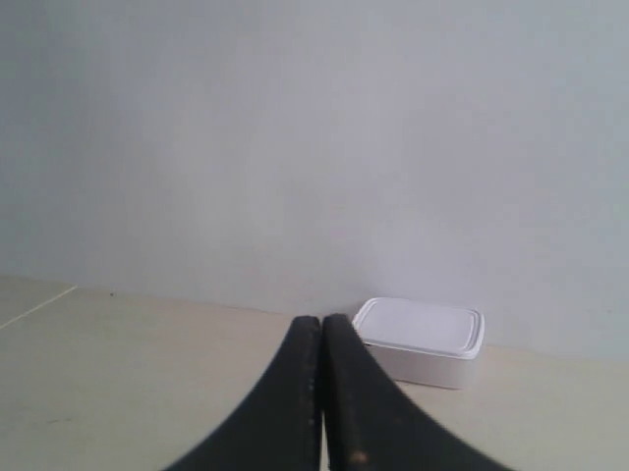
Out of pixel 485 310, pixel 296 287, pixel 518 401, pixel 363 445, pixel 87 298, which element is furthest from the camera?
pixel 87 298

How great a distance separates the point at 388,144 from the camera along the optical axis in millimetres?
711

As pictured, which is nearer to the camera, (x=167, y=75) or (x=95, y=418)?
(x=95, y=418)

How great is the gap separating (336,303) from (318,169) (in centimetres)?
24.7

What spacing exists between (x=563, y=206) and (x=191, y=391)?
22.86 inches

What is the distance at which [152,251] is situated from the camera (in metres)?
0.959

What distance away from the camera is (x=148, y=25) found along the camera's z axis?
77.7 cm

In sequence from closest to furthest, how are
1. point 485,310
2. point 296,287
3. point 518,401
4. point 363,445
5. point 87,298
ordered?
point 363,445 → point 518,401 → point 485,310 → point 296,287 → point 87,298

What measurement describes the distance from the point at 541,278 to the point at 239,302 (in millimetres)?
528

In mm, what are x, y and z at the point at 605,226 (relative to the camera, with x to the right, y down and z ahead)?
(382, 13, 639)

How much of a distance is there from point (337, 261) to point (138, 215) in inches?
15.91

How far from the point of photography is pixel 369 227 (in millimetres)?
772

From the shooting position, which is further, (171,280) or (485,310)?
(171,280)

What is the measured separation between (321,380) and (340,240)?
70.3 cm

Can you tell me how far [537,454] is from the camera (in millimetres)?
557

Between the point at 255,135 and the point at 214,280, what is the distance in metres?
0.308

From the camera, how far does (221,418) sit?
650mm

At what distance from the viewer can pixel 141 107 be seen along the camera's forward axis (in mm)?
841

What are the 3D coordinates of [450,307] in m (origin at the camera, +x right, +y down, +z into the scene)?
(0.217, 0.145, 0.767)

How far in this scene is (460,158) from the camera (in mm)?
680

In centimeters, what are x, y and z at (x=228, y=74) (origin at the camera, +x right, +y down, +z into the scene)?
(-13.3, -22.3, 76.2)

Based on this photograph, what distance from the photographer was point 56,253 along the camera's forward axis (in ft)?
3.470

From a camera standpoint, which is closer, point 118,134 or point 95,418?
point 95,418
